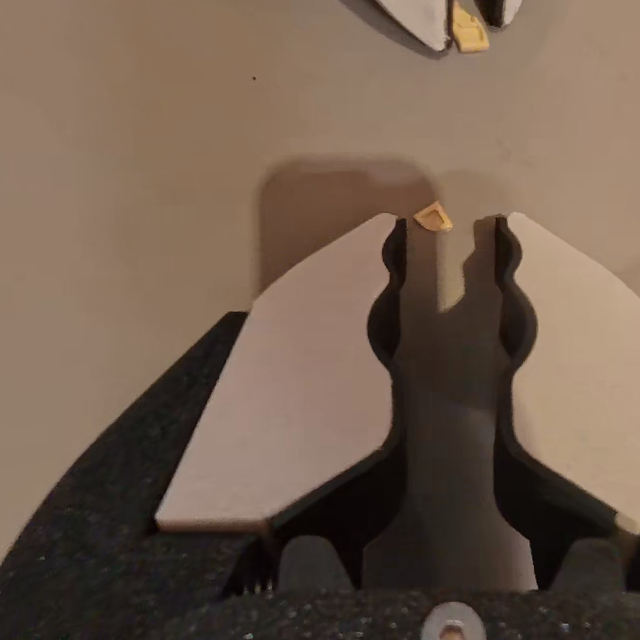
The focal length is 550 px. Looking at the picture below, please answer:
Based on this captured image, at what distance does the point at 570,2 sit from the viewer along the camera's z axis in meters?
0.134

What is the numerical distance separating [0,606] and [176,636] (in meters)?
0.021

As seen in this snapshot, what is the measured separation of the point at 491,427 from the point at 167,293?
0.306ft

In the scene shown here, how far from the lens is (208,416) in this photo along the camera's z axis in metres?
0.083

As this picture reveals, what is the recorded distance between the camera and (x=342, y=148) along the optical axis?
14.9 centimetres

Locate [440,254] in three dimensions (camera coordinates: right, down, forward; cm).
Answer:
(3.4, -1.8, 14.4)

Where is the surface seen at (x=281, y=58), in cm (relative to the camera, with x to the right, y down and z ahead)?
(-0.9, -7.3, 15.2)

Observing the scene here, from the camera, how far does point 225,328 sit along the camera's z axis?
0.097 metres

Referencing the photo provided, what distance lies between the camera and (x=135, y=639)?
2.43 inches

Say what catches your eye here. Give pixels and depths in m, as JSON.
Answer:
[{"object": "smaller tan chip", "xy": [432, 217], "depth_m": 0.144}]

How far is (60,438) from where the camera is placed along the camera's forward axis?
16.6 cm

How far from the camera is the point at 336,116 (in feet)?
0.490

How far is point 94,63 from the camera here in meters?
0.163
